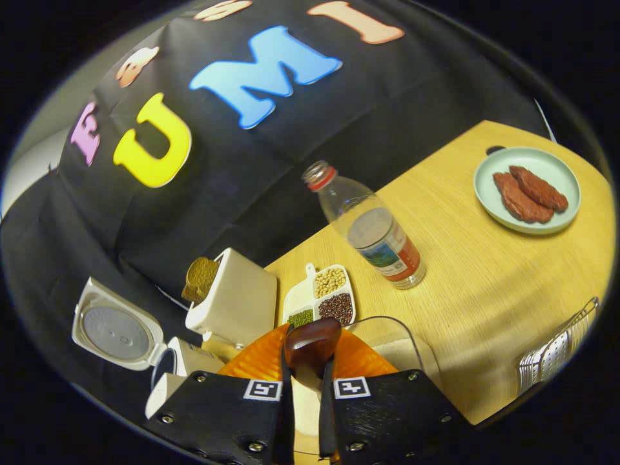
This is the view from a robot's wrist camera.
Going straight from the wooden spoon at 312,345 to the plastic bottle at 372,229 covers 15.5 centimeters.
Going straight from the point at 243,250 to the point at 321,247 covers 32.7 centimeters.
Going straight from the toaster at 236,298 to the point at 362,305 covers 23.9 centimeters.
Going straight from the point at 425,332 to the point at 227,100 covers 71.6 centimeters.
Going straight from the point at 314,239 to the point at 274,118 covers 39.3 centimeters.
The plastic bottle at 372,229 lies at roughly 21.0 centimeters from the camera.
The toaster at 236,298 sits 37.4 centimeters from the camera.
